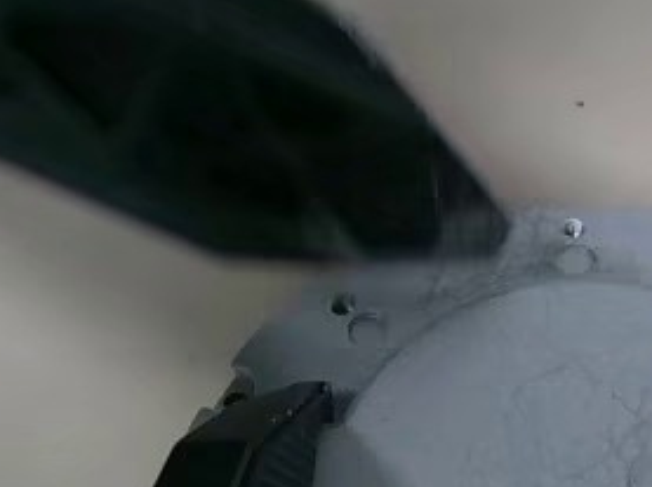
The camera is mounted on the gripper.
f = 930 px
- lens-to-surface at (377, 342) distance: 10.5 centimetres
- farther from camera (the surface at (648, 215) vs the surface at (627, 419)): the surface at (648, 215)
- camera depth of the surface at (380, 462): 9.0 centimetres
